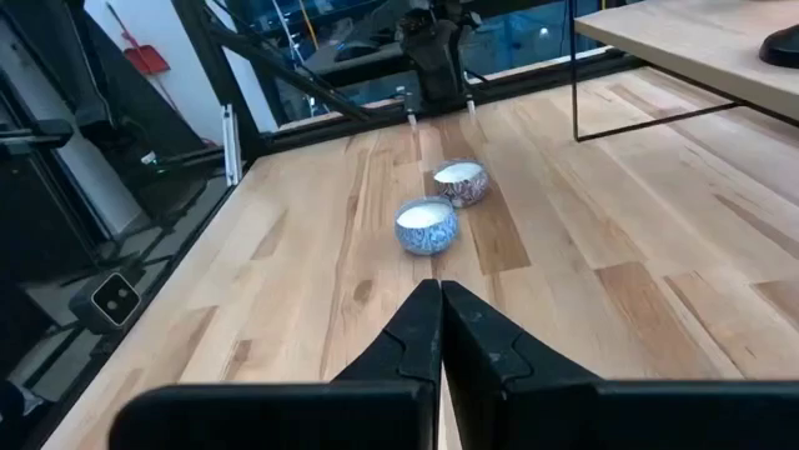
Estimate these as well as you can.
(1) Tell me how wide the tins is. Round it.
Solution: approximately 0.06 meters
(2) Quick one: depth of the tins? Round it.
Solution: approximately 0.38 meters
